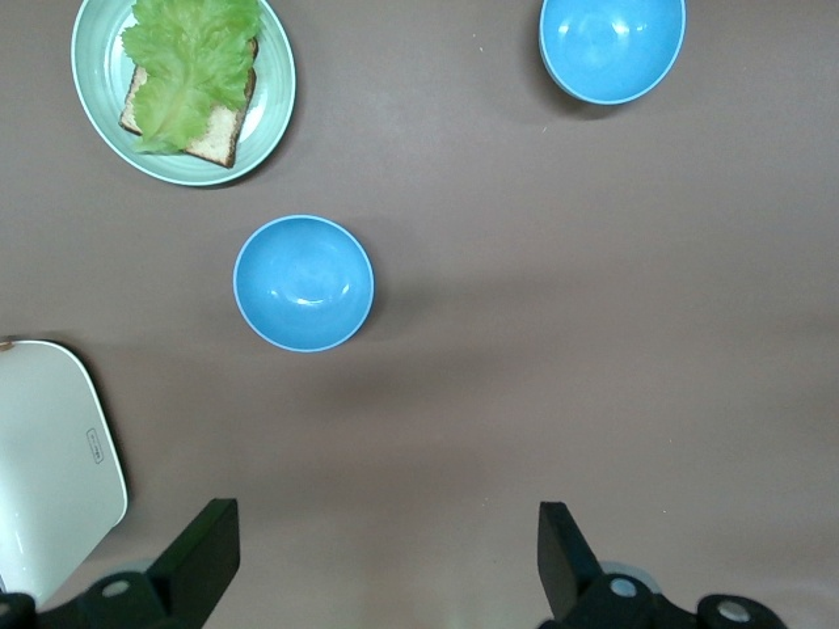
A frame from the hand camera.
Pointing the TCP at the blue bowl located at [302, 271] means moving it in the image up.
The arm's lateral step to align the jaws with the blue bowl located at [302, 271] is 0.11 m to the left.
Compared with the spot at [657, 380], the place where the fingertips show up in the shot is lower.
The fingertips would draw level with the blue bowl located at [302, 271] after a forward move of 0.36 m.
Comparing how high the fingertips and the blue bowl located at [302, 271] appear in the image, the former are lower.
